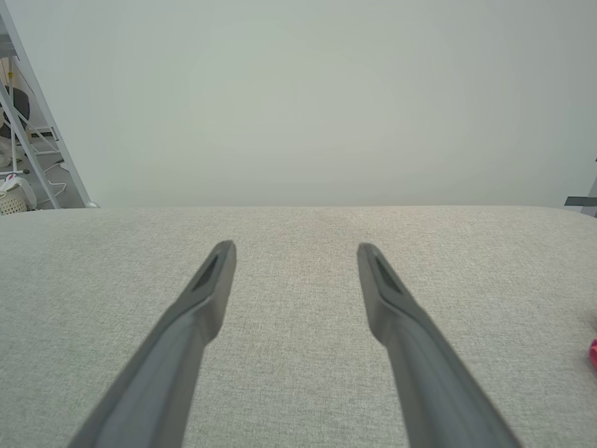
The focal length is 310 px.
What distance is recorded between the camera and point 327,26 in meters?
0.47

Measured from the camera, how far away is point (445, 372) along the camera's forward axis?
6.4cm

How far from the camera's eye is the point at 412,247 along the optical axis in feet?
1.12

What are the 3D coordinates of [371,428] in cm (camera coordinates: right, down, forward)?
(4.5, 12.6, 18.9)

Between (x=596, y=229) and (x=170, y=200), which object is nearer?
(x=596, y=229)

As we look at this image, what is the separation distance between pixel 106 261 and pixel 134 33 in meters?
0.44

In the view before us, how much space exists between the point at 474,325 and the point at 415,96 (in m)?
0.39

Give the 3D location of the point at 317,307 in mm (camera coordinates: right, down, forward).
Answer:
(16, 72, 268)

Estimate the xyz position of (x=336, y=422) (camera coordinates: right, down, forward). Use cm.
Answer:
(2.3, 12.4, 19.2)

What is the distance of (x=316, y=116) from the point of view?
0.55m

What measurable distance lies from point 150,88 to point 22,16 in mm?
294

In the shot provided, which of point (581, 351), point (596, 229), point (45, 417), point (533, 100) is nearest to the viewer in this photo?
point (45, 417)

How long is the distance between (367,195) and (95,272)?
47.3 centimetres

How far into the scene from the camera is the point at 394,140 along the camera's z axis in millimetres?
550

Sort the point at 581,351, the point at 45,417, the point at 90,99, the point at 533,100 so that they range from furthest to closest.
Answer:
1. the point at 90,99
2. the point at 533,100
3. the point at 581,351
4. the point at 45,417

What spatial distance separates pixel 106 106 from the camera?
619mm

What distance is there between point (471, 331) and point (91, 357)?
303 mm

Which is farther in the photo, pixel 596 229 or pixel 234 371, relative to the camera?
pixel 596 229

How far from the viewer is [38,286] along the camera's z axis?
311 millimetres

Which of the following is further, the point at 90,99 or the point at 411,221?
the point at 90,99

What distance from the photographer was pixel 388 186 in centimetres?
59.6

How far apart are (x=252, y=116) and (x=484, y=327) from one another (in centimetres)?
49.1

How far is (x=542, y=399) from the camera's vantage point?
201 millimetres
